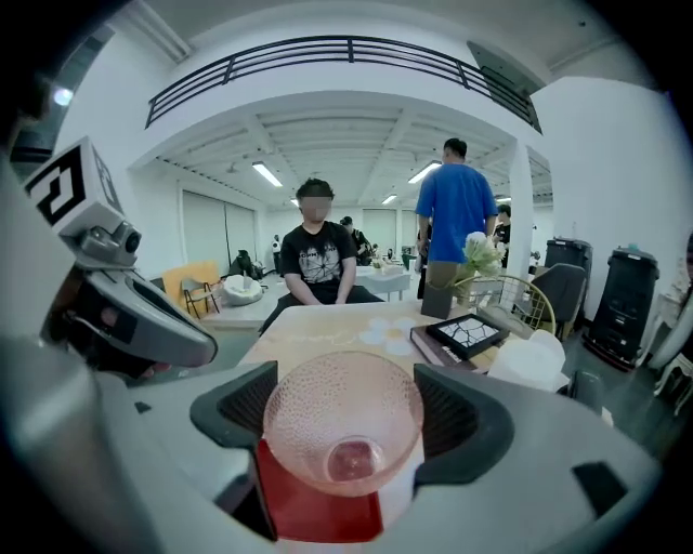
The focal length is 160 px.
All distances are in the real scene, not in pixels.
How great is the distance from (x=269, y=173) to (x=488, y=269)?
3308 millimetres

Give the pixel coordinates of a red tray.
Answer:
[326, 518]

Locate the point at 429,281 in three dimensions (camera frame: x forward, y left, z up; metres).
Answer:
(0.473, -0.251, -0.002)

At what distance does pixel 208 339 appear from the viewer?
99 millimetres

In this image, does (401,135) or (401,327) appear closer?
(401,327)

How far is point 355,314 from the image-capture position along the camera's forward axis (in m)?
0.496

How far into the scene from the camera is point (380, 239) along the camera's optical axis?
495.3 centimetres

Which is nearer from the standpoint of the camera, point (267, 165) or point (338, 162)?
point (267, 165)

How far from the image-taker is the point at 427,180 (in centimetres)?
97.2

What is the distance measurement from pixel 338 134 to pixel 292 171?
148.5cm

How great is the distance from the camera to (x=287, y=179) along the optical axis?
3313 mm

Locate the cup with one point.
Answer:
[344,427]

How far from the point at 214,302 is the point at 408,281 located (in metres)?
3.304

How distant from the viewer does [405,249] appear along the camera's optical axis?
4915mm

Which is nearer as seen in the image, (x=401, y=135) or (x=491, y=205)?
(x=491, y=205)

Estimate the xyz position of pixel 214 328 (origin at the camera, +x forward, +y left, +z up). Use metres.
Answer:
(1.988, 1.970, -0.701)

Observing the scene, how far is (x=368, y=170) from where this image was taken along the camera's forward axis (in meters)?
3.263

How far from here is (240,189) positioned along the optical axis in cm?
361.4

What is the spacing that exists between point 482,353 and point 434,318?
0.209 meters
